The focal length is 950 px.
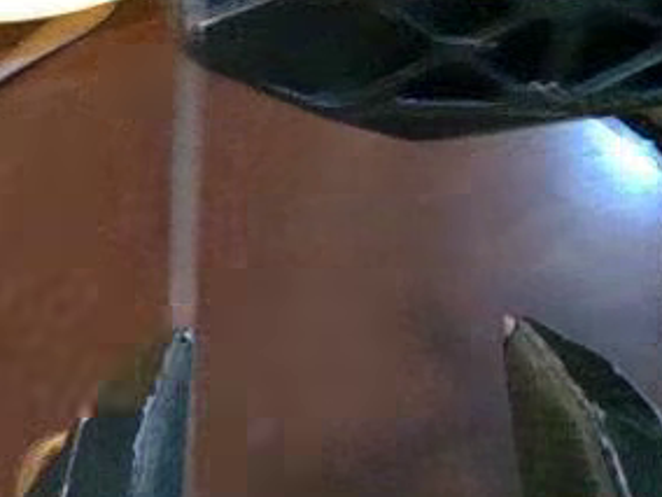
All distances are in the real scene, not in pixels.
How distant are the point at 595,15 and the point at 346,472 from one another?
161 mm

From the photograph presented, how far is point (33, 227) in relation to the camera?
0.990ft

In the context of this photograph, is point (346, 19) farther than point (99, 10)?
No

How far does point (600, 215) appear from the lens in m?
0.313

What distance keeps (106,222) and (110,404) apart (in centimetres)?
22.3

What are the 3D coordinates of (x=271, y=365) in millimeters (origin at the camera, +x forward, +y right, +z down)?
(267, -17, 32)

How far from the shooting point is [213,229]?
301mm

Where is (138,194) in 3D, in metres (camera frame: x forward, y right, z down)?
(0.311, -0.064, -0.018)

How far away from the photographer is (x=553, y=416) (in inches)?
3.75

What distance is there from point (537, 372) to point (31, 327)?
0.673ft

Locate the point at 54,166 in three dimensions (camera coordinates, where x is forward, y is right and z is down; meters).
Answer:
(0.321, -0.095, -0.028)

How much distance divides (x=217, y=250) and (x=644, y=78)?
0.191m

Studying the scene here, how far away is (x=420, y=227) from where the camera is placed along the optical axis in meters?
0.302

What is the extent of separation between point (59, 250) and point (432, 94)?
8.17 inches

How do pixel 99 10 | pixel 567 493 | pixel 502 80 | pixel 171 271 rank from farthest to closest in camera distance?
pixel 99 10 > pixel 171 271 > pixel 502 80 > pixel 567 493

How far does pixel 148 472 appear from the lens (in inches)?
3.16

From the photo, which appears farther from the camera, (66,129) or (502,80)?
(66,129)

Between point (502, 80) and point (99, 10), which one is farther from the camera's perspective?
point (99, 10)

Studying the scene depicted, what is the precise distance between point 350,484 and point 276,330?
5.2cm

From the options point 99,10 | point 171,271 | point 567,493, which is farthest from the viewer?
point 99,10

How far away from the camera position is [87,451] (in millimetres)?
81

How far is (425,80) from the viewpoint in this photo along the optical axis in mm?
111

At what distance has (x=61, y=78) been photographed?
350 mm
